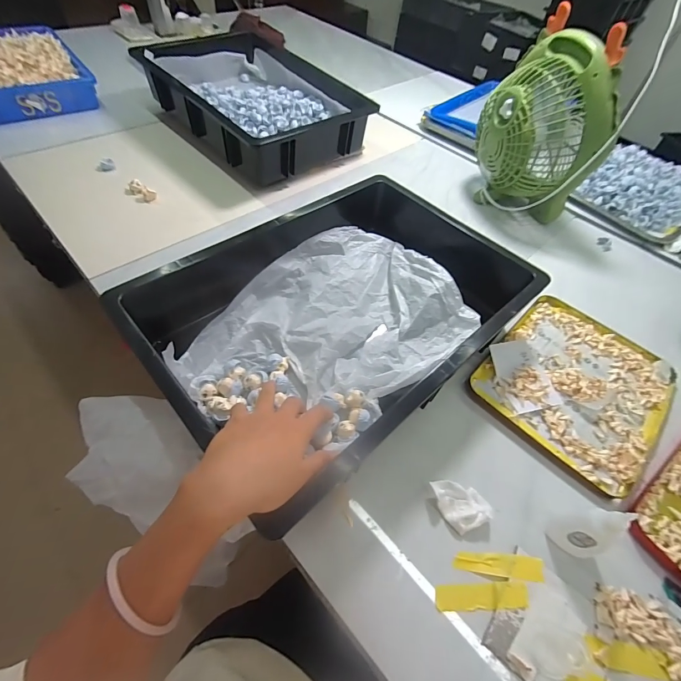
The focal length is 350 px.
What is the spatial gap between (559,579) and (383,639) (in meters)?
0.175

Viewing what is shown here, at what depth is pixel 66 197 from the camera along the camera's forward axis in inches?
23.57

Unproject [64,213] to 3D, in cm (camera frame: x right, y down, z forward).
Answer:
(-44.7, -20.5, 56.6)

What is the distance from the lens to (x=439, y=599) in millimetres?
317

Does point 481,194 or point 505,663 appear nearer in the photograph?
point 505,663

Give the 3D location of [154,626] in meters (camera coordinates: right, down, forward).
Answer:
(-0.121, 0.186, 0.228)

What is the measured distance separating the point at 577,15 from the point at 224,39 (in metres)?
1.632

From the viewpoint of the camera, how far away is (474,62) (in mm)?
1919

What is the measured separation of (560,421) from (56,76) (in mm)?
1132

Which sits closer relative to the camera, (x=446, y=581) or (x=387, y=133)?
(x=446, y=581)

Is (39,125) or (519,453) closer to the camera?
(519,453)

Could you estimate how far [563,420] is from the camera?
1.397 feet

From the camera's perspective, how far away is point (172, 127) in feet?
2.504

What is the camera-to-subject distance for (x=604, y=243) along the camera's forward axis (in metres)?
0.654

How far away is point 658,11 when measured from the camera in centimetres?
163.3

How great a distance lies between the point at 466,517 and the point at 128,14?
1.510m

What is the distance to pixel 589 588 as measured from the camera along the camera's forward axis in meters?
0.328

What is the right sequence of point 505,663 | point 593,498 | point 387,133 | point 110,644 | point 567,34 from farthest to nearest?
1. point 387,133
2. point 567,34
3. point 593,498
4. point 505,663
5. point 110,644

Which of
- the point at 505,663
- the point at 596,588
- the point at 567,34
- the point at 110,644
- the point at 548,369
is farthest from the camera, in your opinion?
the point at 567,34

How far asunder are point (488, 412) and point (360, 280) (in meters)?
0.247

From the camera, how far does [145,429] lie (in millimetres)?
359

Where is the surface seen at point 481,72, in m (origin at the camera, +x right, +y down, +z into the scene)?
(0.766, -1.461, 1.906)

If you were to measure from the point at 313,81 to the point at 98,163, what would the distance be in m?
0.490
